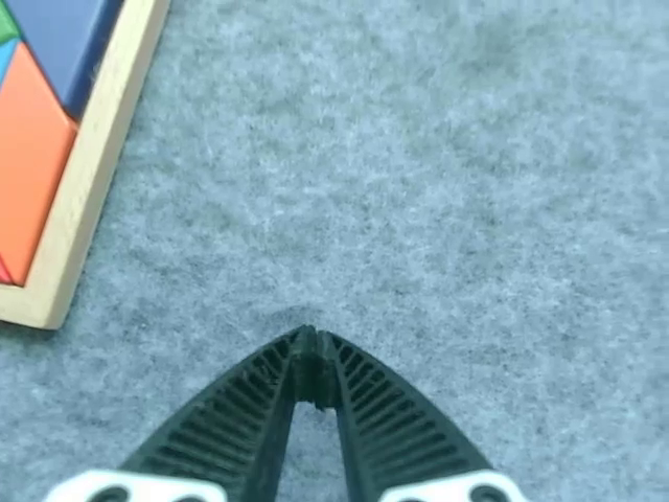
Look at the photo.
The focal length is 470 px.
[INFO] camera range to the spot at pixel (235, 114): 5.9 inches
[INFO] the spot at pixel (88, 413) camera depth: 5.3 inches
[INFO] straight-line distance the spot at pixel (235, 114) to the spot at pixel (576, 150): 4.2 inches
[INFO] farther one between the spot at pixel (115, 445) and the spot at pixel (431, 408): The spot at pixel (115, 445)
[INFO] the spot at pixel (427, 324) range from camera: 5.4 inches
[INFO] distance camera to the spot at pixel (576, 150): 5.8 inches
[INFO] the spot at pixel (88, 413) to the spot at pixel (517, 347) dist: 4.9 inches
